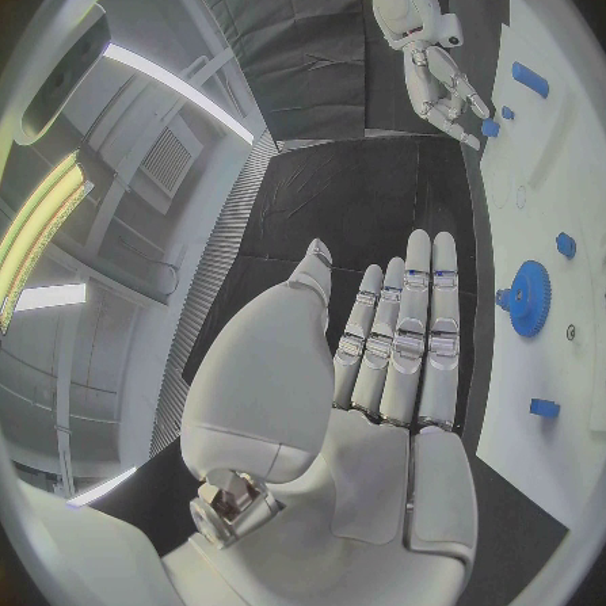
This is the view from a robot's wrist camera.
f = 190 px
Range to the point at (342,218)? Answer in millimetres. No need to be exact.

860 mm

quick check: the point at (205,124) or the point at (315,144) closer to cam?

The point at (315,144)

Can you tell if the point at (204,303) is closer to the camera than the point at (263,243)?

Nope

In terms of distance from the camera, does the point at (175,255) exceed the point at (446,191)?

Yep

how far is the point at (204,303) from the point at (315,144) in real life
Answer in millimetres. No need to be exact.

1228 mm

